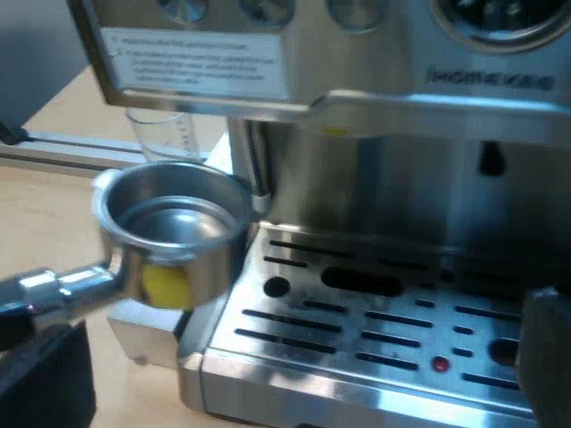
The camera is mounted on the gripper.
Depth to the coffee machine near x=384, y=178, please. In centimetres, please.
35.6
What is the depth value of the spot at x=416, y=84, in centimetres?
18.7
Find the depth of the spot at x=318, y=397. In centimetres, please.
31.6
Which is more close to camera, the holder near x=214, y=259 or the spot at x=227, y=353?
holder near x=214, y=259
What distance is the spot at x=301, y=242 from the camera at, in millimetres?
398
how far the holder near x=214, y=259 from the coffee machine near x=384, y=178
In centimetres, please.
17.5
